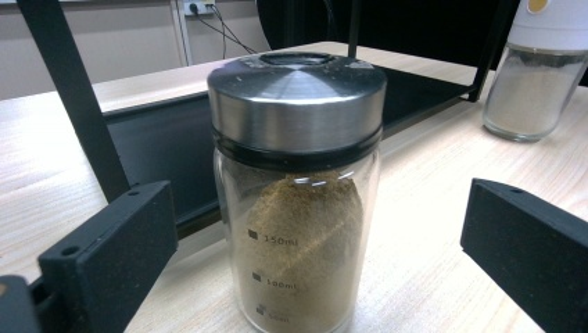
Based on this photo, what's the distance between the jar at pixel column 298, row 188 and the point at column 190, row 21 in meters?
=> 1.651 m
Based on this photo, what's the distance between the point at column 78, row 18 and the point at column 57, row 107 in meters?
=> 1.147 m
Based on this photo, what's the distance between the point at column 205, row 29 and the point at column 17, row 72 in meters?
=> 0.803 m
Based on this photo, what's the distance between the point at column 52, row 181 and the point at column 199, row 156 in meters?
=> 0.110 m
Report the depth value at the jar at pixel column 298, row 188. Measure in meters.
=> 0.087 m
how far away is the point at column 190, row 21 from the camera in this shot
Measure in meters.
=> 1.479 m
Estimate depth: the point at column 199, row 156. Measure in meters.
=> 0.228 m
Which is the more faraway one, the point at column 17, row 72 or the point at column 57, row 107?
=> the point at column 17, row 72
